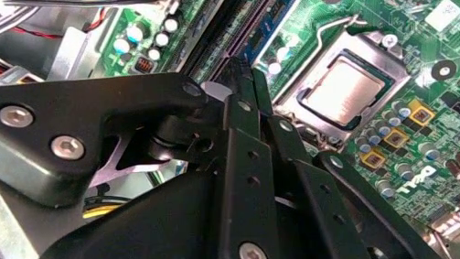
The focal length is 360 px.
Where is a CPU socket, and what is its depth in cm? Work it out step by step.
Location: (340, 89)
Edge pixels: (305, 123), (381, 47)
Span in the image = sqrt((381 - 305)^2 + (123 - 47)^2) = 107 px
Real span ≈ 5.6 cm
Depth = focal length * real span / span in the image = 360 * 5.6 / 107 = 18.8 cm
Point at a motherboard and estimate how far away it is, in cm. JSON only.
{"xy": [369, 11], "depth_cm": 17.3}
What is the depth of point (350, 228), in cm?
8.6
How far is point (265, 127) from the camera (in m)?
0.131
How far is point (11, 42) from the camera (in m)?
0.205
